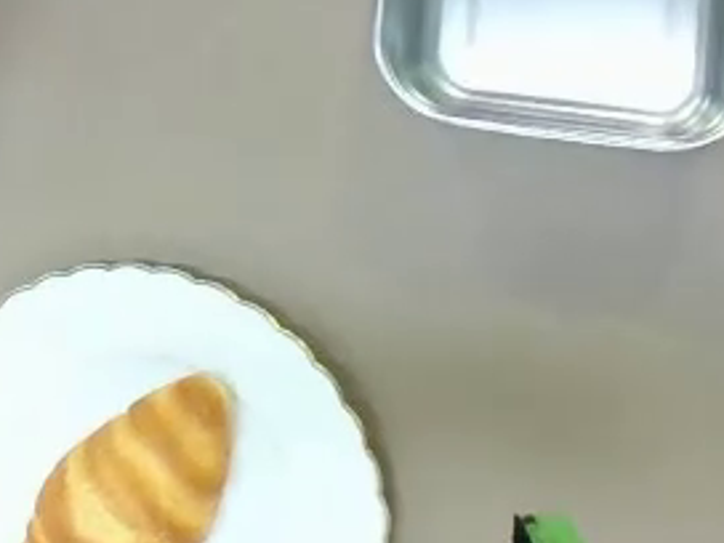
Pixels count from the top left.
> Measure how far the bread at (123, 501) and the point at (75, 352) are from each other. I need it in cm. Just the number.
7.0
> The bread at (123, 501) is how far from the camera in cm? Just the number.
36.8
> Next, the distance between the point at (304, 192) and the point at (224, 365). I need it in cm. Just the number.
7.6
